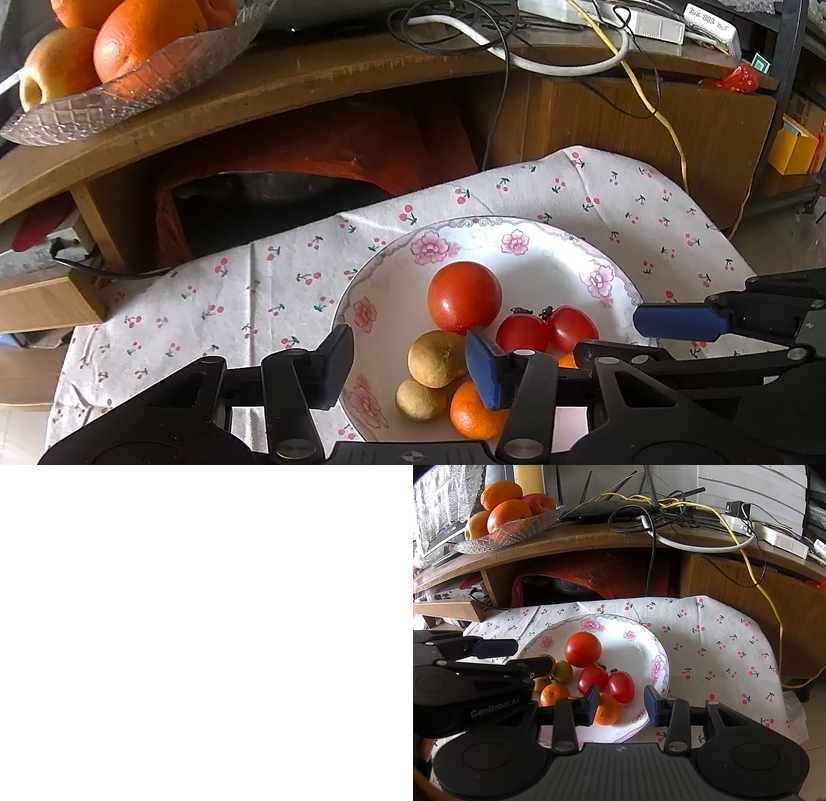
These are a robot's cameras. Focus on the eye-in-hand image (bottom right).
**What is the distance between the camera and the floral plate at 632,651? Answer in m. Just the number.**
0.239

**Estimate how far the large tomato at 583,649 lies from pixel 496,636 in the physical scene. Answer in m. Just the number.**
0.215

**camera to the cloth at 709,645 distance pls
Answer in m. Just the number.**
0.245

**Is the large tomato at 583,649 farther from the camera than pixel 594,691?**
Yes

